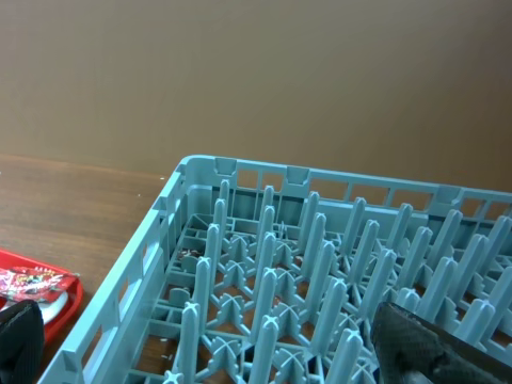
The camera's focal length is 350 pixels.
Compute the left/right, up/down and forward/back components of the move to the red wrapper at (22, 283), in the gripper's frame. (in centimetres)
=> Left 18.5 cm, down 15.4 cm, forward 20.0 cm
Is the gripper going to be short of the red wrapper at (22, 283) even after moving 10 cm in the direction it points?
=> Yep
